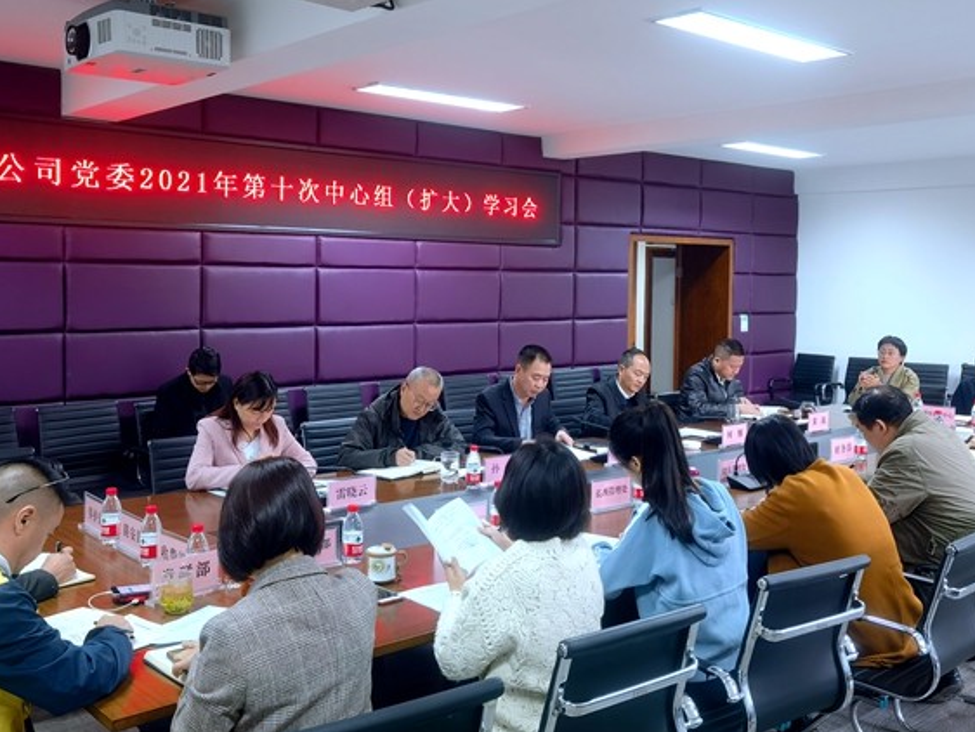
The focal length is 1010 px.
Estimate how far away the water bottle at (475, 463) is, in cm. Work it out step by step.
Edge pixels: (474, 445), (473, 486)
True span ≈ 18.4 cm
Apparent span = √((474 - 473)² + (486 - 445)²) = 41 px
Depth = focal length × true span / apparent span = 1010 × 18.4 / 41 = 453.3 cm
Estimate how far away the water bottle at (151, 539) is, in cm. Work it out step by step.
Edge pixels: (151, 503), (147, 566)
True span ≈ 20.3 cm
Apparent span = √((151 - 147)² + (566 - 503)²) = 63 px
Depth = focal length × true span / apparent span = 1010 × 20.3 / 63 = 325.4 cm
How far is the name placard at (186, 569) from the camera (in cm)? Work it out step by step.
Edge pixels: (149, 580), (220, 570)
True span ≈ 19.8 cm
Apparent span = √((220 - 149)² + (580 - 570)²) = 72 px
Depth = focal length × true span / apparent span = 1010 × 19.8 / 72 = 277.8 cm
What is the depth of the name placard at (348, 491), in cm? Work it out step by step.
Edge pixels: (326, 495), (376, 489)
True span ≈ 19.5 cm
Apparent span = √((376 - 326)² + (495 - 489)²) = 50 px
Depth = focal length × true span / apparent span = 1010 × 19.5 / 50 = 393.9 cm
